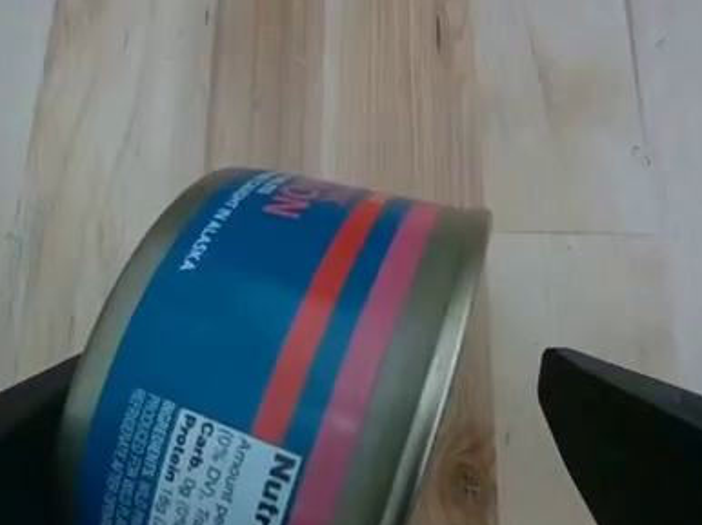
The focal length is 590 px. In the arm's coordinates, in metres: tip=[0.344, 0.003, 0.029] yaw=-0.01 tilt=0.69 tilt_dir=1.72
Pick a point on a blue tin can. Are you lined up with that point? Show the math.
Blue tin can: at (277, 391)
Going straight down, the gripper lands at: (334, 373)
Gap right in the image ≈ -0.006 m
Gap up in the image ≈ -0.008 m
Image right, in the arm's axes = (cos(yaw), sin(yaw)) = (cos(-0.01), sin(-0.01)) = (1.000, -0.010)
Image up, in the arm's axes = (-sin(yaw), cos(yaw)) = (0.010, 1.000)
Move = gap right × image right + gap up × image up = -0.006 × (1.000, -0.010) + (-0.008) × (0.010, 1.000) = (-0.006, -0.008) m
New position = tip + move = (0.344, 0.003) + (-0.006, -0.008) = (0.338, -0.005) m
Length of the move = √((-0.006)² + (-0.008)²) = 0.010 m
Lined up (within 0.02 m)? 0.010 < 0.02, so yes
